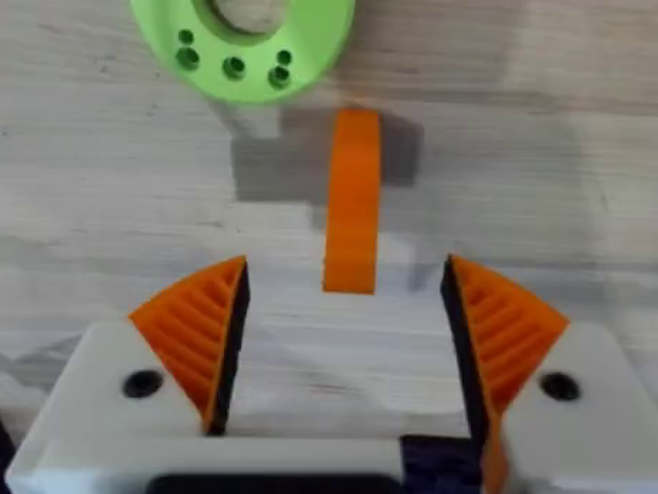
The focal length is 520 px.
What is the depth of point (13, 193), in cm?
27.8
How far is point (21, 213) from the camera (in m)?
0.28
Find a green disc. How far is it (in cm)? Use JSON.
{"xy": [248, 68], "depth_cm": 21.6}
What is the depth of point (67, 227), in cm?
28.8
